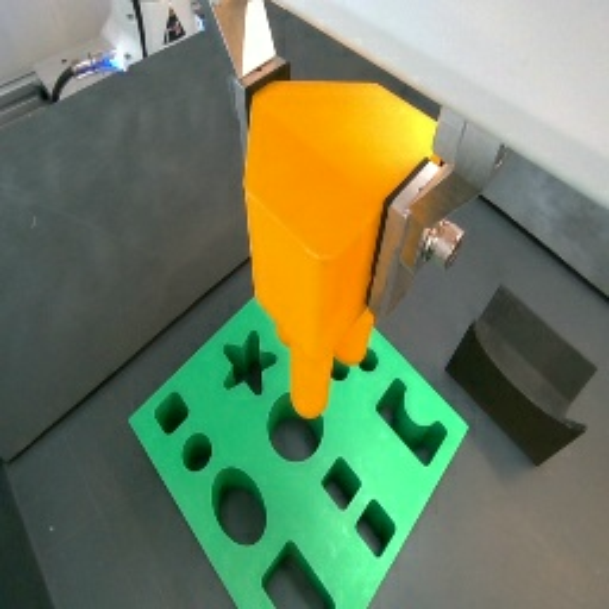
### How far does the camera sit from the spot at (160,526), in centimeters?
35.3 cm.

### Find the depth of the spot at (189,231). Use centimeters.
44.5 cm.

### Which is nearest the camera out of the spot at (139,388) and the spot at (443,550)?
The spot at (443,550).

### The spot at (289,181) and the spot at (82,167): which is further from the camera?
The spot at (82,167).

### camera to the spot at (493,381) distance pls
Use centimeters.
39.1 cm.

